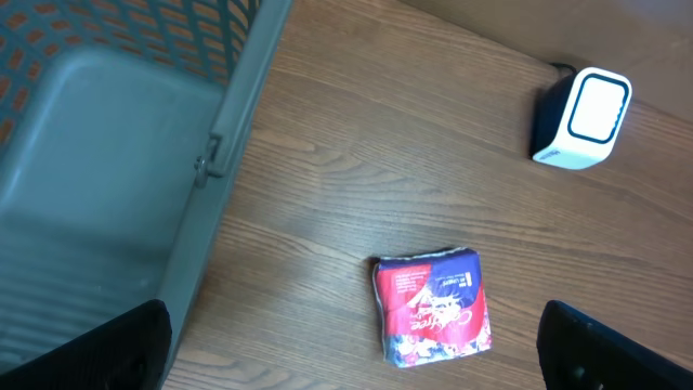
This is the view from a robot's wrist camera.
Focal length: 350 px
Q: Tell me the distance from the viewpoint to the surface at (129, 267). [metres]
A: 0.400 m
Q: Judging from the image, how far is the surface at (133, 251) from the surface at (609, 173) in metres?
A: 0.686 m
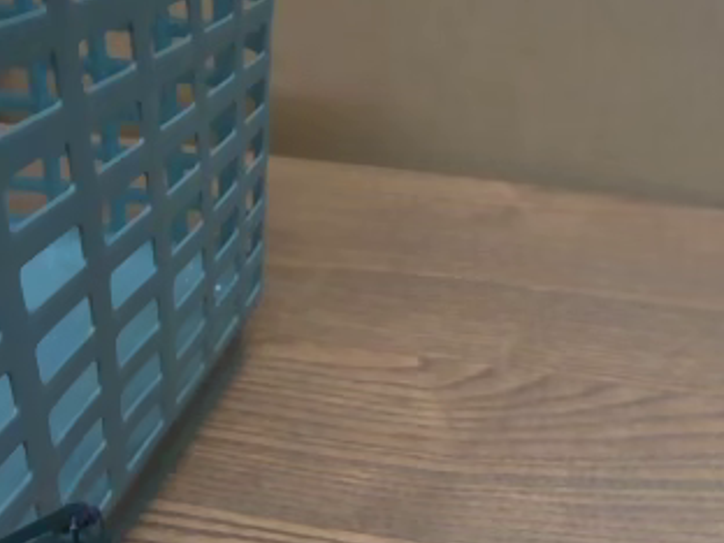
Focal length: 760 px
Q: Tell me the distance from the viewpoint to the surface at (414, 256). [metres]
A: 0.509 m
Q: Judging from the image, how far is the surface at (242, 481) from the surface at (265, 26) in metres?
A: 0.191 m
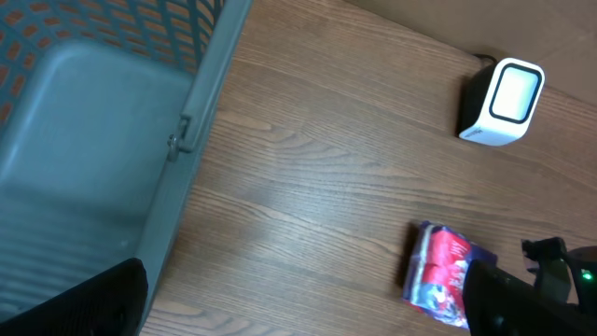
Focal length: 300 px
Q: Tell me the distance from the viewpoint to the surface at (140, 213). [metres]
A: 0.409 m
Q: Judging from the image, how far is the surface at (9, 254) from the surface at (424, 111) in metres?
A: 0.634 m
